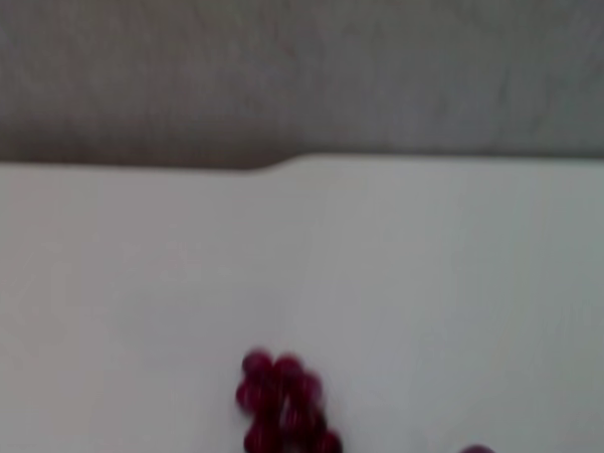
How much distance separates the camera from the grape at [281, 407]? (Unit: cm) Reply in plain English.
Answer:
The grape at [281, 407] appears at a camera distance of 33.1 cm.
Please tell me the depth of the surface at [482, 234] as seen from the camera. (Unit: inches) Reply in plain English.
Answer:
The surface at [482, 234] sits 16.4 in from the camera.
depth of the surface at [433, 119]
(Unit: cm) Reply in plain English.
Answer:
Measured from the camera, the surface at [433, 119] is 47.2 cm away.
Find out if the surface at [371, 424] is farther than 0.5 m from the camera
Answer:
Nope
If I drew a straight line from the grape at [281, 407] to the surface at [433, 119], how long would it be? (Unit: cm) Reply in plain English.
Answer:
The Euclidean distance from the grape at [281, 407] to the surface at [433, 119] measures 25.6 cm.
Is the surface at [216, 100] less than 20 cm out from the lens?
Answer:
Nope
